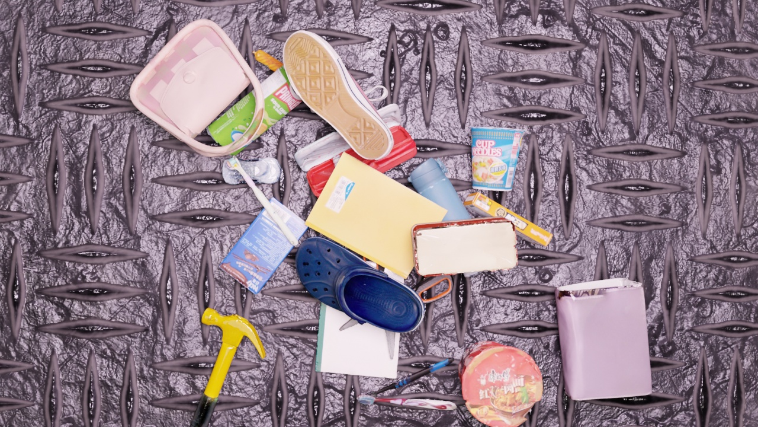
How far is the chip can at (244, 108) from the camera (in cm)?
94.3
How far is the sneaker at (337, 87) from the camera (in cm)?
88.6
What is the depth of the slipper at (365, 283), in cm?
93.0
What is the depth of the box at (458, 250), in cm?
90.5
